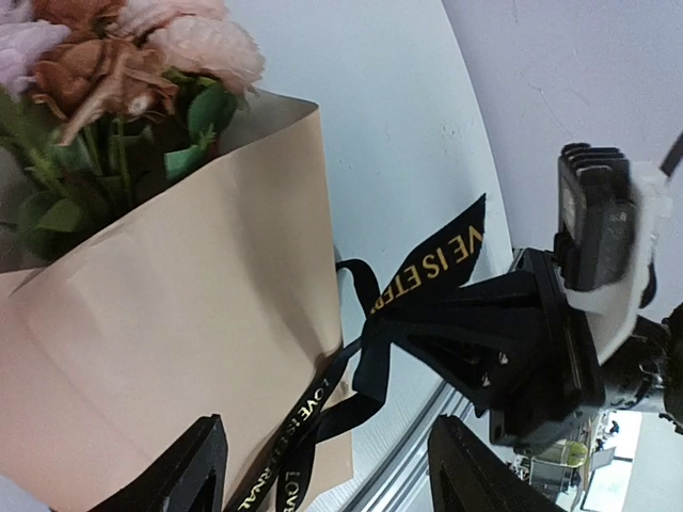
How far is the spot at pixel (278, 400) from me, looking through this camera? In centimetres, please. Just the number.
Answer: 22.3
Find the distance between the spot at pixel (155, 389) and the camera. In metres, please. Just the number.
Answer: 0.157
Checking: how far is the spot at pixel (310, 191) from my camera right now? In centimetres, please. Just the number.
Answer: 23.7
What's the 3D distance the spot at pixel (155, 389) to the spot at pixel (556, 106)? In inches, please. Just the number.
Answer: 25.2
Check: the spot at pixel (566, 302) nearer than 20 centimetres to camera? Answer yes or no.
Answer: Yes.
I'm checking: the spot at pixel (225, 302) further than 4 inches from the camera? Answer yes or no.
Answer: Yes.
